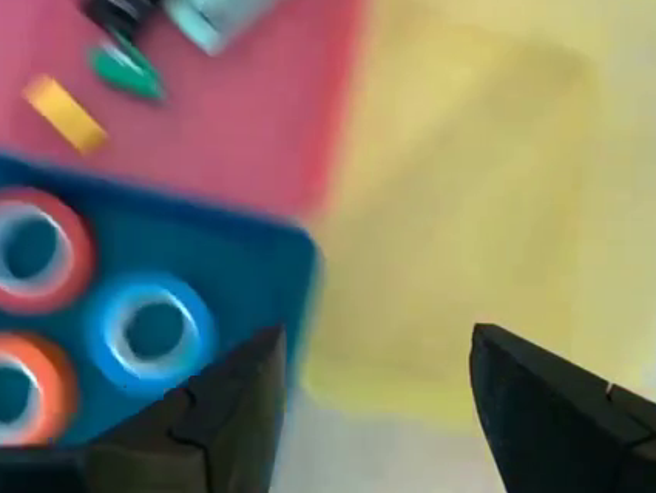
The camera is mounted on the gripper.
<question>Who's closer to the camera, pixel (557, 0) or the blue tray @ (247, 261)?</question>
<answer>Of the blue tray @ (247, 261) and pixel (557, 0), the one nearer the lens is the blue tray @ (247, 261).</answer>
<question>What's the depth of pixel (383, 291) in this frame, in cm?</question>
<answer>The distance from the camera to pixel (383, 291) is 30.7 centimetres.</answer>
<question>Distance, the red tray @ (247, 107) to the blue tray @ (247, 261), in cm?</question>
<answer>The blue tray @ (247, 261) lies at a distance from the red tray @ (247, 107) of about 9.2 centimetres.</answer>
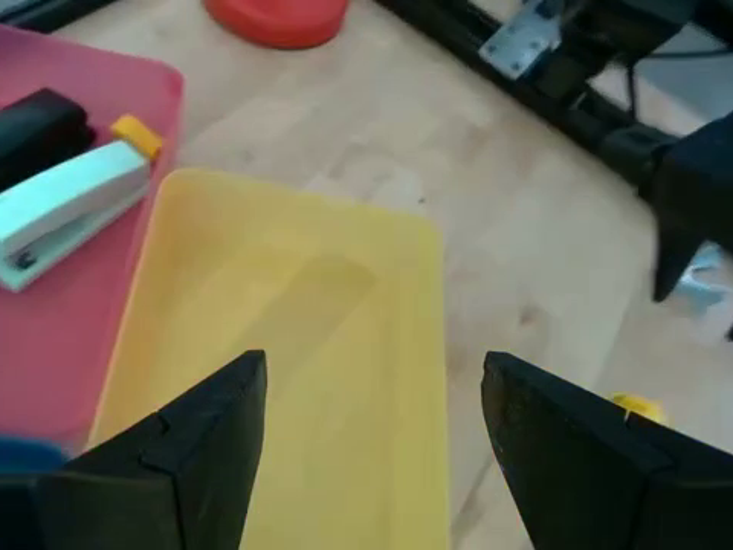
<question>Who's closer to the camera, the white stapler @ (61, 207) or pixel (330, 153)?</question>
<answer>Of pixel (330, 153) and the white stapler @ (61, 207), the one nearer the lens is the white stapler @ (61, 207).</answer>
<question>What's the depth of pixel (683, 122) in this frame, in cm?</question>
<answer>The distance from the camera to pixel (683, 122) is 60.9 centimetres.</answer>
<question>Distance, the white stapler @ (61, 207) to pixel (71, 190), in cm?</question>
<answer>Pixel (71, 190) lies at a distance from the white stapler @ (61, 207) of about 1.3 centimetres.</answer>
